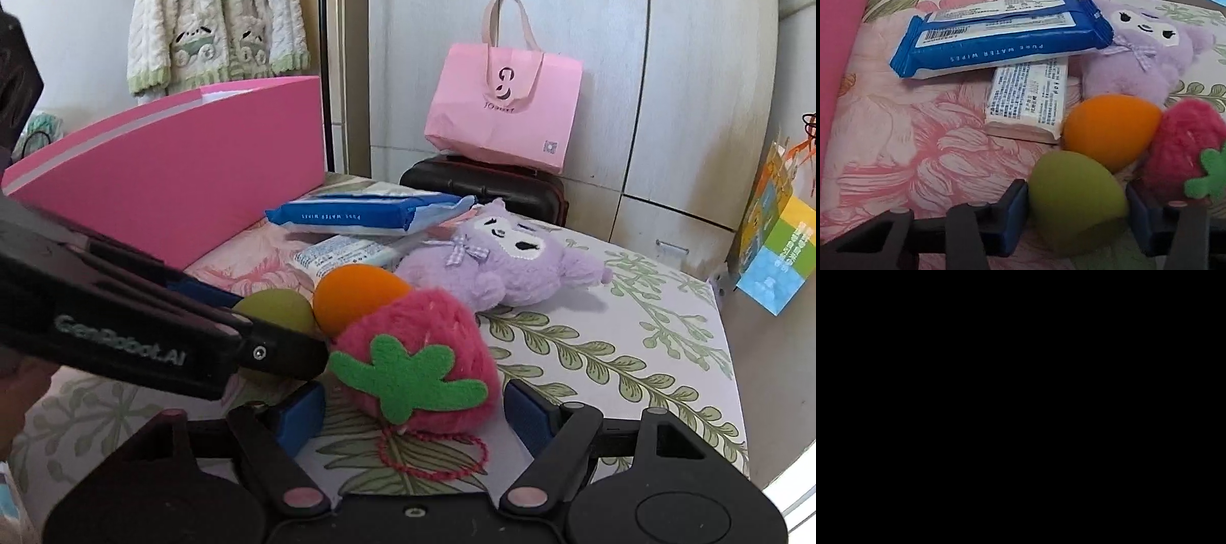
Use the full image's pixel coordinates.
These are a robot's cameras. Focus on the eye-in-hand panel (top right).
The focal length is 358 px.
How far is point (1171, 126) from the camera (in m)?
0.171
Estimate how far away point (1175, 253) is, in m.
0.075
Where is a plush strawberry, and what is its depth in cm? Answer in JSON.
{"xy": [1194, 152], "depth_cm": 16.1}
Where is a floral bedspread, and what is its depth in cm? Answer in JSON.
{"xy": [917, 145], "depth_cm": 17.5}
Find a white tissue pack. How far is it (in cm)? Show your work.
Pixel: (1028, 102)
Endpoints: (989, 90), (1067, 102)
Apparent size = √((1067 - 989)² + (102 - 90)²) = 79 px
Real size ≈ 4.2 cm
Distance = focal length · real size / apparent size = 358 · 4.2 / 79 = 19.0 cm
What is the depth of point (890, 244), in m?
0.073
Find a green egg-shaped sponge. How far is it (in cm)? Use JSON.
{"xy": [1076, 200], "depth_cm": 12.9}
